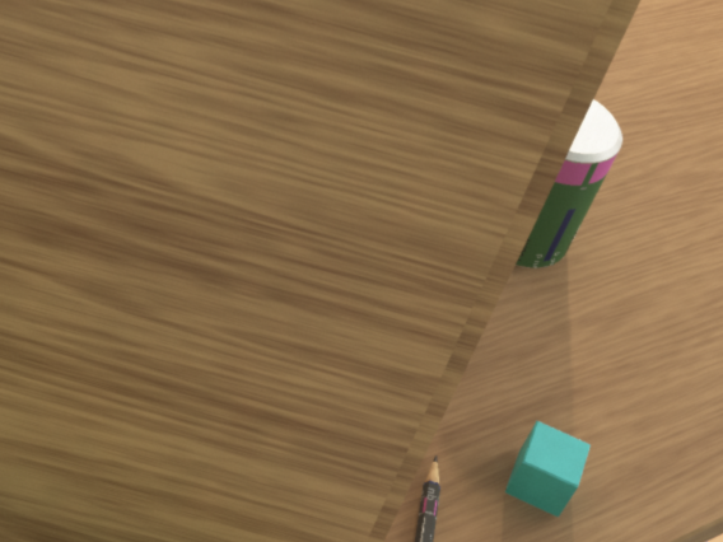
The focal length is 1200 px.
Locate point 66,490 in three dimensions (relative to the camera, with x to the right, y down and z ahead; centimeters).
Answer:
(-14.3, 10.6, 57.5)

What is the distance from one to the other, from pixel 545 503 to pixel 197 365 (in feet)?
0.978

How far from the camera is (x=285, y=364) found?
19.05 inches

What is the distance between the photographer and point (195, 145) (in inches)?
16.12

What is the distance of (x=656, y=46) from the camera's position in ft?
3.594

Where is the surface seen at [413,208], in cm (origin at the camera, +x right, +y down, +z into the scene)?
(1.8, -2.2, 41.5)

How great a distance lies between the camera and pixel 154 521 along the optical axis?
58.2 centimetres

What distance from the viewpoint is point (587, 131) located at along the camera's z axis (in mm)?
798

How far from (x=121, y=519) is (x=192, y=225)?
21.1cm

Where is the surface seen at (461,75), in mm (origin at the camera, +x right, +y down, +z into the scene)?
(31, -61, 374)

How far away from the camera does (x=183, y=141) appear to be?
0.409 meters

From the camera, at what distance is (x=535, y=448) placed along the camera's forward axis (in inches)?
27.80

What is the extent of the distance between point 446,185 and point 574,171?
1.305 feet

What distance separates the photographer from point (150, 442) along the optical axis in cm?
53.6

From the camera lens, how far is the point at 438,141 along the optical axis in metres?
0.393
